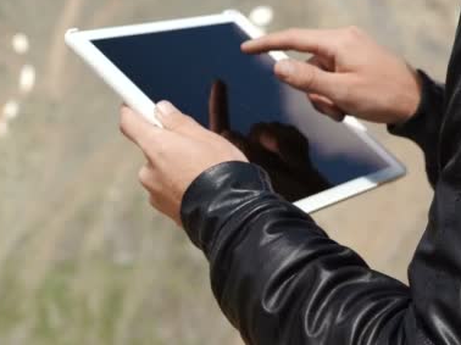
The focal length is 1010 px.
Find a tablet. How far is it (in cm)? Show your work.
Position in the image: (239, 104)
Edges: (68, 31), (383, 182)
Span in pixels = sqrt((383 - 68)^2 + (182 - 31)^2) = 349 px
Physical span: about 27.1 cm
Distance from the camera = focal length * physical span / span in pixels = 1010 * 27.1 / 349 = 78.4 cm
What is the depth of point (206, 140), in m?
0.664
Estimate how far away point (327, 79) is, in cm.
77.7
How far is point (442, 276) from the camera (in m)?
0.542
